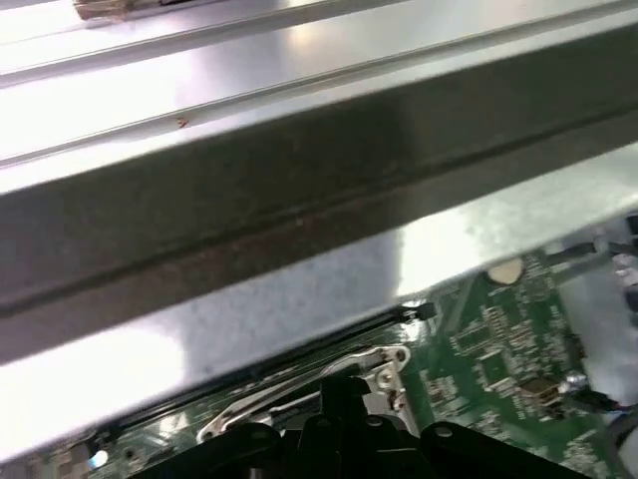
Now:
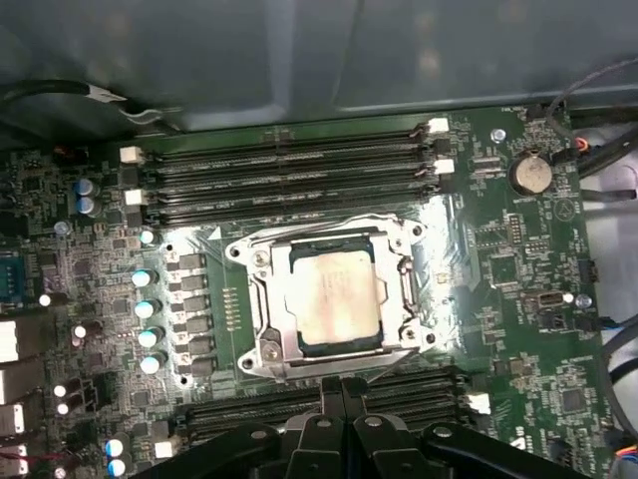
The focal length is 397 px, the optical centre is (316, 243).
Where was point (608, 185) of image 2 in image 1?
[569, 242]
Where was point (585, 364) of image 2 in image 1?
[591, 440]
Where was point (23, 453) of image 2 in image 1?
out of view
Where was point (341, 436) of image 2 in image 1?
on the gripper
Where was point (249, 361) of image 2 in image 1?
out of view
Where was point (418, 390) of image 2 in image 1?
out of view
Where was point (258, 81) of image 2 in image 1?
[196, 271]
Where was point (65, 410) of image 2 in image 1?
out of view
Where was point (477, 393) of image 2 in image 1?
out of view
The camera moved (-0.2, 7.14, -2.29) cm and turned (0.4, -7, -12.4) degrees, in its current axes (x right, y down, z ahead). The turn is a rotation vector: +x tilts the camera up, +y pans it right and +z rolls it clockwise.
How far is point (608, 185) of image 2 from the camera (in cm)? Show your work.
Same point in image 1: (569, 242)
Lens distortion: small
Without the rotation = (569, 242) rotated by (-0.4, 7, 12.4) degrees = (636, 310)
Shift in y = 310 − 185 = 125 px
Pixels from centre = 310 − 243 = 67 px
Depth = (focal length × move down − pixels from centre × move ahead) ÷ shift = (397 × 7.14 − 67 × (-2.29)) ÷ 125 = (2834.58 − (-153.43)) ÷ 125 = 2988.01 ÷ 125 = 23.9 cm
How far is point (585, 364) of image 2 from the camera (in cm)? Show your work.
Same point in image 1: (591, 440)
Lens distortion: small
Without the rotation = (591, 440) rotated by (-0.4, 7, 12.4) degrees = (614, 527)
Shift in y = 527 − 364 = 163 px
Pixels from centre = 527 − 243 = 284 px
Depth = (focal length × move down − pixels from centre × move ahead) ÷ shift = (397 × 7.14 − 284 × (-2.29)) ÷ 163 = (2834.58 − (-650.36)) ÷ 163 = 3484.94 ÷ 163 = 21.4 cm
